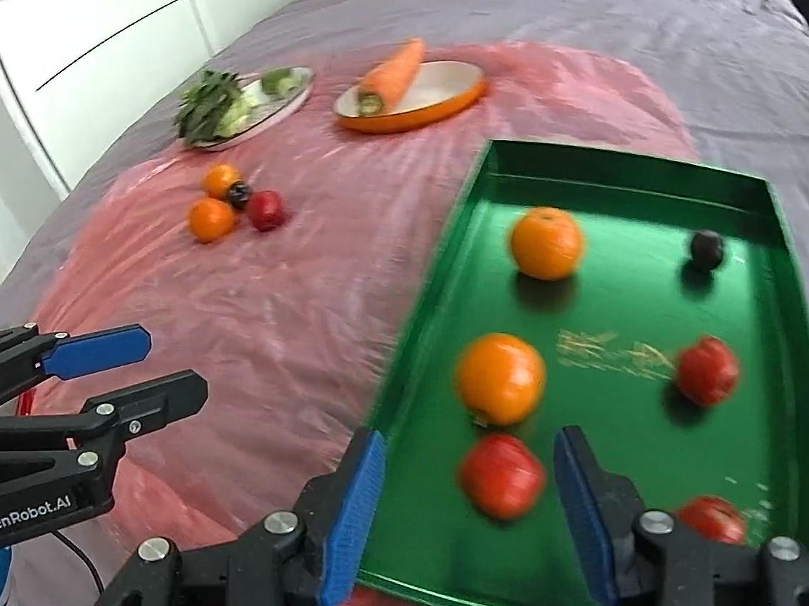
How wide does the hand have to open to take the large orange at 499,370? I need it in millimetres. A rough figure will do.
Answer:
Approx. 42 millimeters.
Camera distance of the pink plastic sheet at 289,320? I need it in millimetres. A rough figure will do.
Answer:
Approx. 270 millimeters.
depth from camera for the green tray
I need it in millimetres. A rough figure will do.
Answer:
Approx. 242 millimeters.
